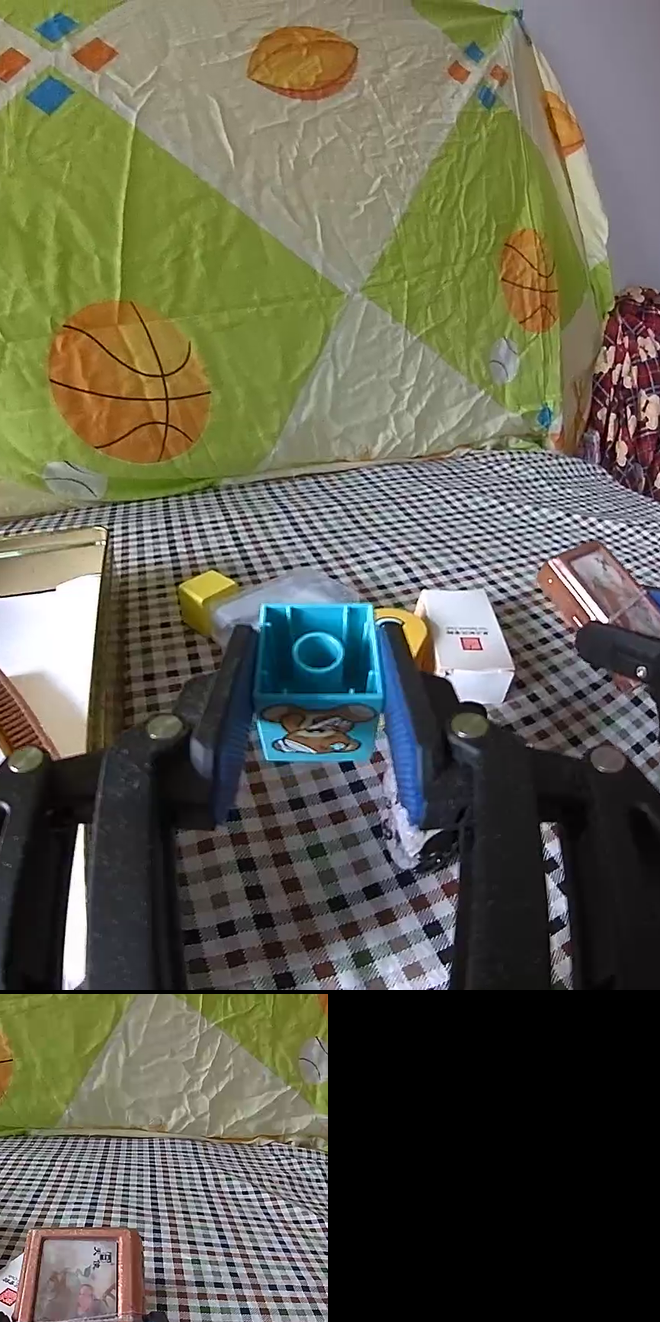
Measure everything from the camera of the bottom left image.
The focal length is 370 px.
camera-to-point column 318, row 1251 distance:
290mm
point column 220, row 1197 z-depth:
363mm
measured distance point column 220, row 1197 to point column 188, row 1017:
230mm
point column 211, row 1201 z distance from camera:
355mm
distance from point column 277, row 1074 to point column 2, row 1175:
379mm
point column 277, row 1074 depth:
491mm
